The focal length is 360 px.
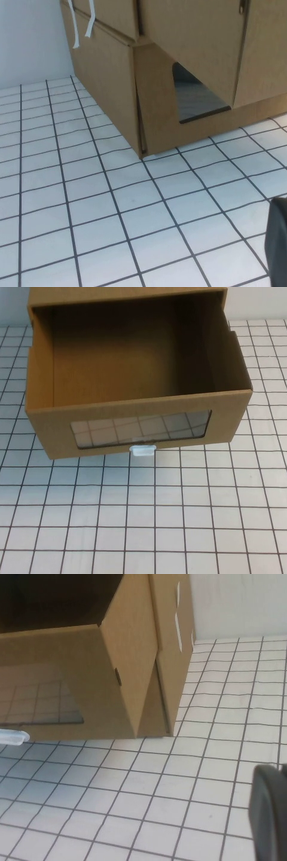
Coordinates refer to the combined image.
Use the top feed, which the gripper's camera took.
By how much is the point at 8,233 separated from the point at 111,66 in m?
0.225

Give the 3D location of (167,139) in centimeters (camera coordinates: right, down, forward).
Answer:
(2.9, -0.5, 45.1)

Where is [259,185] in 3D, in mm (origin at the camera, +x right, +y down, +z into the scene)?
(121, 44, 376)

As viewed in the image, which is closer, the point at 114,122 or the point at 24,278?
the point at 24,278

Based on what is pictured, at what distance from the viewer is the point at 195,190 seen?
0.383 m

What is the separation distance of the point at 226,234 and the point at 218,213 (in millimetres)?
28

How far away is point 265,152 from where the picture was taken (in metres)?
0.424

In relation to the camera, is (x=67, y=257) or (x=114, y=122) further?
(x=114, y=122)

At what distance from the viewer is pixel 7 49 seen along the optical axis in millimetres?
683

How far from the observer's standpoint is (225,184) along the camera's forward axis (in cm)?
38.5

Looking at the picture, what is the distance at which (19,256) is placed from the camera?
13.33 inches

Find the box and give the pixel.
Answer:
(208,66)

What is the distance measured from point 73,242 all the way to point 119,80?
0.649ft

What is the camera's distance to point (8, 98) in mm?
684

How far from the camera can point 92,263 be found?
0.319 m

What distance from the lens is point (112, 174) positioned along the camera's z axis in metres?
0.430

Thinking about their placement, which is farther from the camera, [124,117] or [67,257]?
[124,117]

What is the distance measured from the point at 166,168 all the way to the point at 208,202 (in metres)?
0.078
